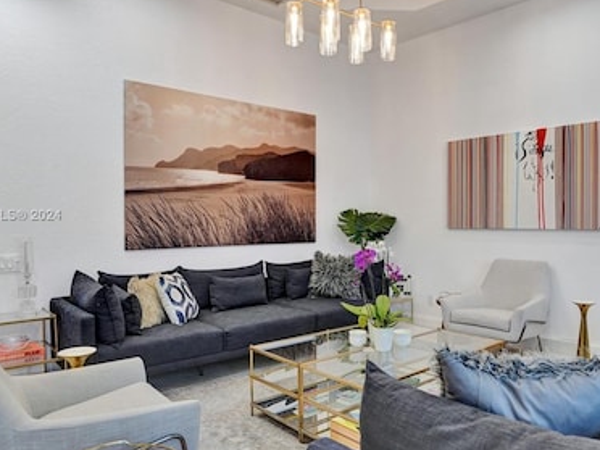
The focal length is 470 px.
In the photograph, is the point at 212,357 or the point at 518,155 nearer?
the point at 212,357

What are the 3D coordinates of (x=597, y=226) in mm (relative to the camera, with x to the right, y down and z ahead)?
(2645, 17, 3867)

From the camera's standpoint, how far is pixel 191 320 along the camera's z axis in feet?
13.4

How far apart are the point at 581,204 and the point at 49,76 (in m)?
4.58

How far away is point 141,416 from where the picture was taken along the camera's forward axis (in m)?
1.95

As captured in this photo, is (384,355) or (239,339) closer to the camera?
(384,355)

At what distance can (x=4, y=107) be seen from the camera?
3857 mm

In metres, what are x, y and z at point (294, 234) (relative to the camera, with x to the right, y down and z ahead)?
(-0.03, 0.11, 5.32)

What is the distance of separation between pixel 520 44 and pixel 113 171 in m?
3.99

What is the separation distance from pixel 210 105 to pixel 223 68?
43 cm

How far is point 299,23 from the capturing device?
10.7 feet

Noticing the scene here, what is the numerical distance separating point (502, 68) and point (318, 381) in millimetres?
3623

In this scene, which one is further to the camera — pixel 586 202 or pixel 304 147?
pixel 304 147

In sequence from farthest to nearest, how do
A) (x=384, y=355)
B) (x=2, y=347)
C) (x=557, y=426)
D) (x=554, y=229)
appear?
(x=554, y=229), (x=2, y=347), (x=384, y=355), (x=557, y=426)

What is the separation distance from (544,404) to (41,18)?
435cm

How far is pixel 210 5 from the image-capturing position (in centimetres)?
476

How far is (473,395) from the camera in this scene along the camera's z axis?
112 centimetres

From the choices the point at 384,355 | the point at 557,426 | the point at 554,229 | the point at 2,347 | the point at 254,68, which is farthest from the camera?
the point at 254,68

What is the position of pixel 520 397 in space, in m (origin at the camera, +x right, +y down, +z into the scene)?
(0.54, 0.42, 1.09)

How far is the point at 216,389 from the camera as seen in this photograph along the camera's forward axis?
143 inches

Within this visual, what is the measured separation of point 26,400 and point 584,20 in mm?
4909

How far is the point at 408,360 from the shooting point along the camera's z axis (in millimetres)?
2913

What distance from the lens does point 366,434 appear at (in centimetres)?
123
